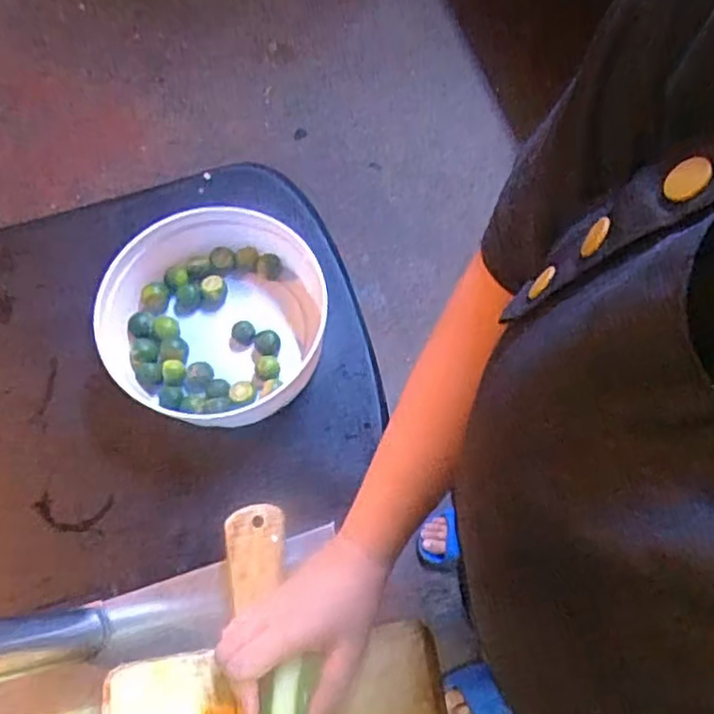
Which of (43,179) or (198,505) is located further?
(43,179)

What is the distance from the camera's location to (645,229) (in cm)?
21.8

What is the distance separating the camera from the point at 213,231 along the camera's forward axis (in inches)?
26.96

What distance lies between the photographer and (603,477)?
0.738ft

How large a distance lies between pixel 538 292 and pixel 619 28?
0.354ft

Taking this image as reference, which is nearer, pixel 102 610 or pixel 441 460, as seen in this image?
pixel 441 460

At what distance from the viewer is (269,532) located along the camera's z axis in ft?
1.691

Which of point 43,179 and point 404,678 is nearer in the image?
point 404,678

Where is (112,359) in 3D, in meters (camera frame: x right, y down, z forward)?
(-0.252, 0.003, 0.698)

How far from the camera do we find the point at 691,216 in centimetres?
20.4

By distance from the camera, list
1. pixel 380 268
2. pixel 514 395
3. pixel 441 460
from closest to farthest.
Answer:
pixel 514 395 < pixel 441 460 < pixel 380 268

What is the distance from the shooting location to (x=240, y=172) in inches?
29.87

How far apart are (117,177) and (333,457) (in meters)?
1.338

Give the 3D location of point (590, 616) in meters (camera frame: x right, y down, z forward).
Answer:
(0.084, 0.093, 0.231)

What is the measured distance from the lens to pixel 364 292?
5.121ft

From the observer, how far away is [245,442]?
0.650m

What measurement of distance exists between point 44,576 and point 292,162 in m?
1.288

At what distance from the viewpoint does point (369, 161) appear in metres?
1.768

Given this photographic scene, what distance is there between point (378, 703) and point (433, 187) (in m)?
1.430

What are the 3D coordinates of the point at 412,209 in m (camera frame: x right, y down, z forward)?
(0.141, -0.366, 1.672)

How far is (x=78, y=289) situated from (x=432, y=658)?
0.519 metres

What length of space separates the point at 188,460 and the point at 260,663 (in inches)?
10.27

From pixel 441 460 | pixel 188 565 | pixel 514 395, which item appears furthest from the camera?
pixel 188 565
